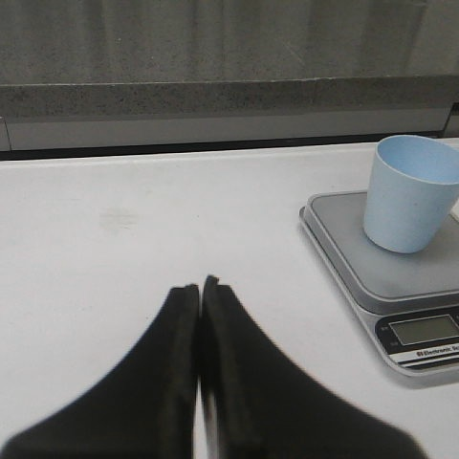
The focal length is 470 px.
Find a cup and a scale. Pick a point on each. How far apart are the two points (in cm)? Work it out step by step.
Cup: at (402, 220), depth ≈ 38.9 cm
Scale: at (429, 306), depth ≈ 38.4 cm
Difference in the image plane ≈ 7.3 cm
Depth difference = 38.9 - 38.4 = 0.5 cm
Distance = √(difference in the image plane² + depth difference²) = √(7.3² + 0.5²) = 7.3 cm
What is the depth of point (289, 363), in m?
0.080
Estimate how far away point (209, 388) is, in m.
0.094
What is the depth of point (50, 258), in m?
0.441
